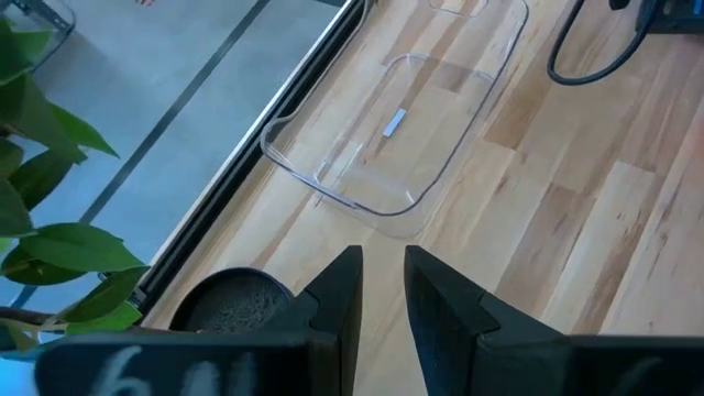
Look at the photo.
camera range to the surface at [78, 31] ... 232.0 centimetres.
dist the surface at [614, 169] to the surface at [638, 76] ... 12.0 centimetres.
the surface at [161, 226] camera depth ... 156.6 centimetres.
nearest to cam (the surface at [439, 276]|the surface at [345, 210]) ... The surface at [439, 276].
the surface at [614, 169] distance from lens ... 35.4 centimetres.
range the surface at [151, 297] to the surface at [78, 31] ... 275.9 centimetres.
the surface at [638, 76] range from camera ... 38.4 centimetres.
